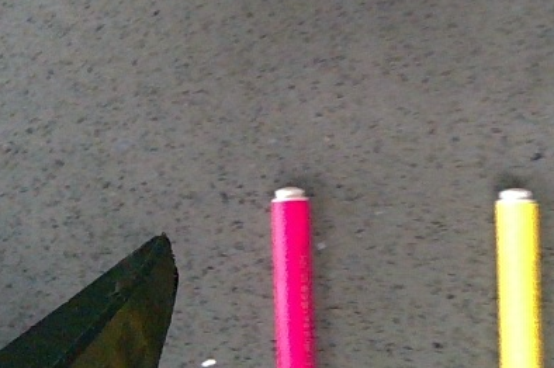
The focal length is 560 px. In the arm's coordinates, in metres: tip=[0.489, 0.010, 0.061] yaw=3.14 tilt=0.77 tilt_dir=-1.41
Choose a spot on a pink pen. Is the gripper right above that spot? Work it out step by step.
Pink pen: pixel (290, 211)
Spot straight below the gripper: (421, 259)
Gap right in the image ≈ -0.056 m
Gap up in the image ≈ 0.020 m
Image right, in the arm's axes = (cos(yaw), sin(yaw)) = (cos(3.14), sin(3.14)) = (-1.000, 0.002)
Image up, in the arm's axes = (-sin(yaw), cos(yaw)) = (-0.002, -1.000)
Move = gap right × image right + gap up × image up = -0.056 × (-1.000, 0.002) + 0.020 × (-0.002, -1.000) = (0.056, -0.020) m
New position = tip + move = (0.489, 0.010) + (0.056, -0.020) = (0.545, -0.010) m
Length of the move = √(0.056² + (-0.020)²) = 0.059 m
Lined up (within 0.02 m)? 0.059 ≥ 0.02, so no
